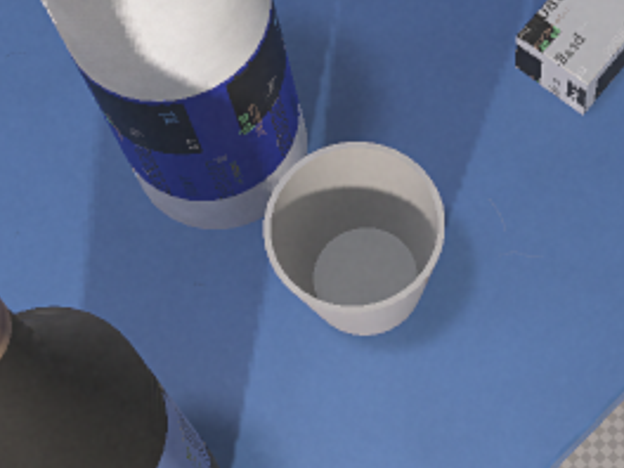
### Camera distance of the point at (x=481, y=3) (centimetres)?
It's 83.4 cm away.

### Give me the depth of the point at (x=310, y=173). Answer in centimetres.
Its depth is about 73.8 cm.

### how about the point at (x=277, y=199), is it farther than 30 cm from the camera
Yep.

### what depth is the point at (x=216, y=48) at
Answer in centimetres.
Close to 63.5 cm.

### Determine whether the point at (x=145, y=164) is positioned at a distance of less than 30 cm from the camera.
Nope.

